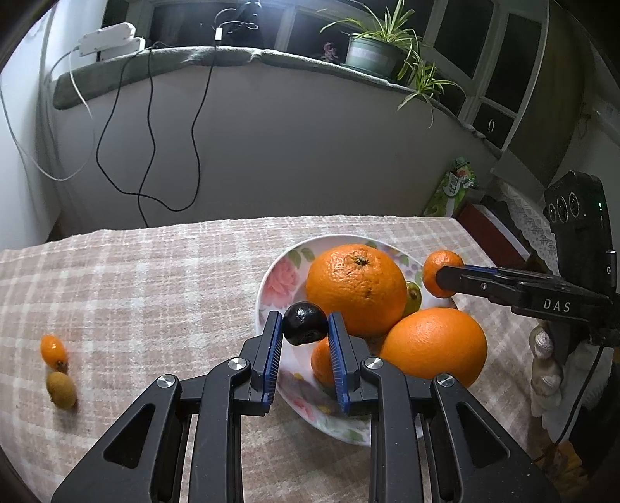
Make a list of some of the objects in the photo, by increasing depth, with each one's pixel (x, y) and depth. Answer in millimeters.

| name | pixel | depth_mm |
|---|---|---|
| large orange fruit | [427, 343] | 114 |
| large orange fruit | [321, 366] | 129 |
| large orange fruit | [362, 283] | 143 |
| floral plate | [283, 285] | 172 |
| green fruit | [413, 304] | 179 |
| potted spider plant | [423, 82] | 344 |

